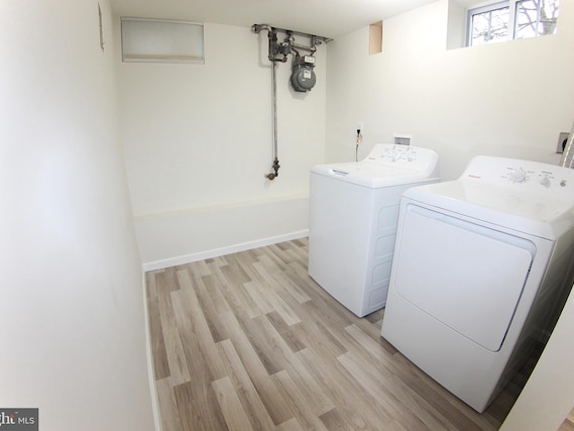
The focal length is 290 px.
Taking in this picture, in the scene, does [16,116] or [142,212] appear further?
[142,212]

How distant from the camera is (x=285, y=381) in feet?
5.09

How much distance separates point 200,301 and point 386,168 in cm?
178

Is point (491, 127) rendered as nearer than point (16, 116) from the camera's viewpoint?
No

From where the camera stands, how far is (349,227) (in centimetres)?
199

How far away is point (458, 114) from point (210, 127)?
2145 millimetres

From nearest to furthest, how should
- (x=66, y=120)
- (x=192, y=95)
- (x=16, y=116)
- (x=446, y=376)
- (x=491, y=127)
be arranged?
(x=16, y=116) → (x=66, y=120) → (x=446, y=376) → (x=491, y=127) → (x=192, y=95)

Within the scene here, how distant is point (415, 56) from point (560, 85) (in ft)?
3.36

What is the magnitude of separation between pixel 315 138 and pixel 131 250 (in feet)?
7.83

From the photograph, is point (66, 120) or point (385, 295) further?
point (385, 295)

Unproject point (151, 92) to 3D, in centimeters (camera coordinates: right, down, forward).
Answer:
(-119, -108, 254)

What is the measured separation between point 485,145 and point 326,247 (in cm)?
131

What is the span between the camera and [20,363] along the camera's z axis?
11.4 inches

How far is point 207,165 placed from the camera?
291 cm

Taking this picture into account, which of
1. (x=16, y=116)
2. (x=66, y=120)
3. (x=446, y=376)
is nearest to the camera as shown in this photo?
(x=16, y=116)

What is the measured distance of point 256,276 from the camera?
8.54 feet

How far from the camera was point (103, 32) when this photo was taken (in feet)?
4.88

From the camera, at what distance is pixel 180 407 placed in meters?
1.42

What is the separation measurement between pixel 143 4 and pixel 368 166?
207 cm

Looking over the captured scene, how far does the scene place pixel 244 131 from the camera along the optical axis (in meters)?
3.00

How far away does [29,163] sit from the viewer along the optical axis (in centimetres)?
37

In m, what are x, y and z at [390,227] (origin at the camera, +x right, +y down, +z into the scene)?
(0.70, 0.08, 1.91)

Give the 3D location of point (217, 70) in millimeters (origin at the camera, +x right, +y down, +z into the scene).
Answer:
(-660, -1381, 2738)
